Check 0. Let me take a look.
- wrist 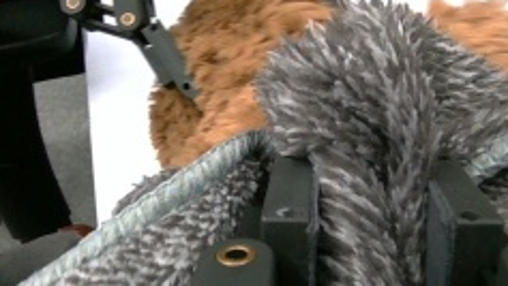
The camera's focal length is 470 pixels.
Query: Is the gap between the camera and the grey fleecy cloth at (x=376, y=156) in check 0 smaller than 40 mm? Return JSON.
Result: {"answer": false}
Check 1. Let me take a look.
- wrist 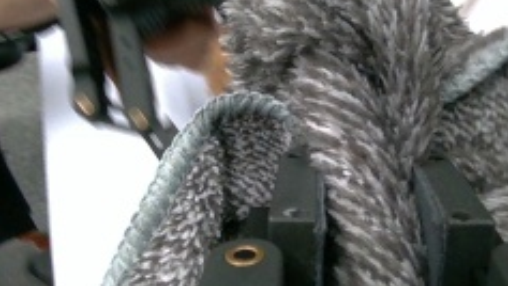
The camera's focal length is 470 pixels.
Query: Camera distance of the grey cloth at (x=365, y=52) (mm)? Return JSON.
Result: {"answer_mm": 91}
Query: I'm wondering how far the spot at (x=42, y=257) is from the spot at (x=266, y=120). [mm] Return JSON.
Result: {"answer_mm": 358}
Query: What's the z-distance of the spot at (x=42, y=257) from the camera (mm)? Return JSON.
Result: {"answer_mm": 398}
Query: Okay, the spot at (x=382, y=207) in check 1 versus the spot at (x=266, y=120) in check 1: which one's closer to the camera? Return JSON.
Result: {"answer": "spot at (x=382, y=207) in check 1"}
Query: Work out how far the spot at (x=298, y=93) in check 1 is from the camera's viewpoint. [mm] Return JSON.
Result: {"answer_mm": 92}
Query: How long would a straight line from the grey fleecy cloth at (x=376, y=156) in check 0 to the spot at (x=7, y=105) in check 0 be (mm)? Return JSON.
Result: {"answer_mm": 452}
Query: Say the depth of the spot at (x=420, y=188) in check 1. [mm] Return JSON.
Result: {"answer_mm": 82}
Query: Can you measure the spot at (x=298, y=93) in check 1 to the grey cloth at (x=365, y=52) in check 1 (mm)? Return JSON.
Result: {"answer_mm": 15}
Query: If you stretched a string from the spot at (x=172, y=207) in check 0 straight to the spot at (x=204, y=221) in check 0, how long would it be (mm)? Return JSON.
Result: {"answer_mm": 8}
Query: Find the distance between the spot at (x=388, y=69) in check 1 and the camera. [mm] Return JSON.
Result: {"answer_mm": 88}
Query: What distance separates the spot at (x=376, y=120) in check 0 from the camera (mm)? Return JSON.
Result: {"answer_mm": 88}
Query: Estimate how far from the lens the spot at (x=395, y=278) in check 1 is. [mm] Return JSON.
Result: {"answer_mm": 73}
